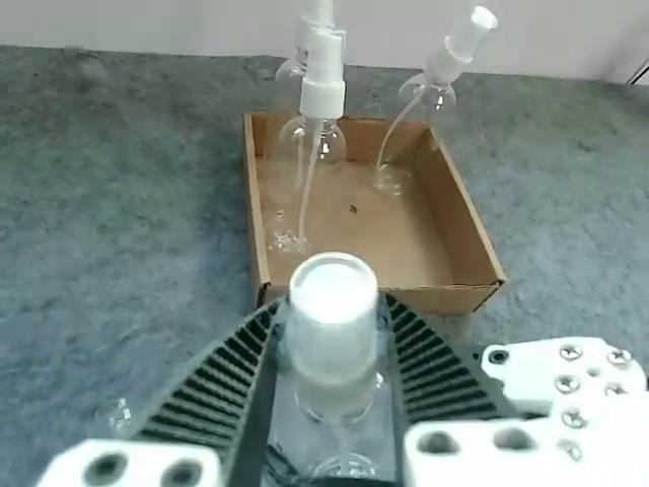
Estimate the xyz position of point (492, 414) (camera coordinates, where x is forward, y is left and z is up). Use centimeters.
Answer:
(8.4, -3.1, -3.1)

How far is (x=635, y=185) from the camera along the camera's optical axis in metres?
0.527

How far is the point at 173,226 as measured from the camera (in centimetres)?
37.3

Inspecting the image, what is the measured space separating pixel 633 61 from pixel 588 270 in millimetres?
458

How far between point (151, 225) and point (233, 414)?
0.308 m

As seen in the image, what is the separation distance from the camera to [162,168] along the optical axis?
408 millimetres

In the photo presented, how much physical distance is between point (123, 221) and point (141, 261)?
0.042m

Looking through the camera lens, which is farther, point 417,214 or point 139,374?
point 417,214

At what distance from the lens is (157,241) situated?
36.2 centimetres

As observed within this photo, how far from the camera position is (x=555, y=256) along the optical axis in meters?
0.434

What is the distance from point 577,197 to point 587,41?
0.301m

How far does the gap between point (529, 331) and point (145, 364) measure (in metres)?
0.296

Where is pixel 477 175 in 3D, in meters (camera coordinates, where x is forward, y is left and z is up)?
(0.487, -0.162, 0.071)

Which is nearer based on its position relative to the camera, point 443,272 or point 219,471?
point 219,471

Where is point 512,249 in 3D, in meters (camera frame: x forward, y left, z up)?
(0.430, -0.176, -0.007)

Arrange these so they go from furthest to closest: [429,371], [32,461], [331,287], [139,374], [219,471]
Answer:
[139,374] → [32,461] → [331,287] → [429,371] → [219,471]

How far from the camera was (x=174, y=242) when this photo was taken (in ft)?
1.193

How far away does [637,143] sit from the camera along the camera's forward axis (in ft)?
1.907

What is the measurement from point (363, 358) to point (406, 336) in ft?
0.051

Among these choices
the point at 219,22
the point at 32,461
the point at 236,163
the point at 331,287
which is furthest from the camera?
the point at 219,22

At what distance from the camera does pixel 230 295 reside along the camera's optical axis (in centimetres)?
34.2

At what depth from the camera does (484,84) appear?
600 mm
